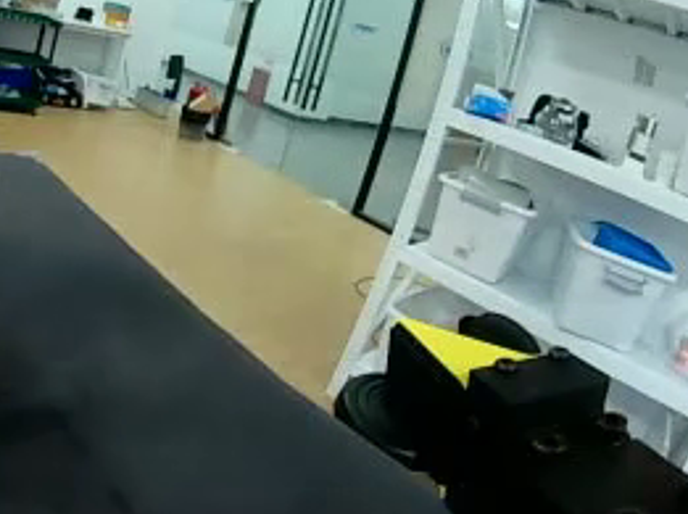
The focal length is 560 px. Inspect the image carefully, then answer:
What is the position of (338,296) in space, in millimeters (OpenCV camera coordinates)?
(-21, 181, 2569)

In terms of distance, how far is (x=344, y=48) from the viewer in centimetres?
360.4

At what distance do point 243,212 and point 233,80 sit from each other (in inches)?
60.24

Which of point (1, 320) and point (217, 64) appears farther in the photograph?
point (217, 64)

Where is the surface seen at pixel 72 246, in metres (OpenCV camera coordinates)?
(-0.309, -0.004, 0.590)

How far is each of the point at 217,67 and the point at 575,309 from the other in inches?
144.96

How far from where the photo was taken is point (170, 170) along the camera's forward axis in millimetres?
3348

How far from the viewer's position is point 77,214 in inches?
26.21

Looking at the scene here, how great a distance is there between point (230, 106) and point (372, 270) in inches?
80.39

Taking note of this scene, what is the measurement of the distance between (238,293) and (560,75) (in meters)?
1.485

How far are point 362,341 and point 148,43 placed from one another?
3.719 meters

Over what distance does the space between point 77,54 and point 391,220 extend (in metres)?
2.818

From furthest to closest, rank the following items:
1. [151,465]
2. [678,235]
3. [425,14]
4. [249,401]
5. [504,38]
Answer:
[425,14] → [504,38] → [678,235] → [249,401] → [151,465]

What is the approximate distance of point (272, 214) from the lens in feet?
10.592

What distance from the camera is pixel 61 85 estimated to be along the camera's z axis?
3721 mm

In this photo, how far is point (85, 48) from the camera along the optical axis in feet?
12.906

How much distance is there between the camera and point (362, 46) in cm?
351.7

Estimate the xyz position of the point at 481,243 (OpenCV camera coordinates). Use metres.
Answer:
(0.380, -0.024, 1.517)

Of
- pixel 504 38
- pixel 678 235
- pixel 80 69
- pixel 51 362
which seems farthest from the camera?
pixel 80 69

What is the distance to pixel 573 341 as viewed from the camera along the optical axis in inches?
52.53

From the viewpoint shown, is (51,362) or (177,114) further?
(177,114)

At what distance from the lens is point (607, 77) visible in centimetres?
162.9

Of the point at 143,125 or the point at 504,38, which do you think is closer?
the point at 504,38
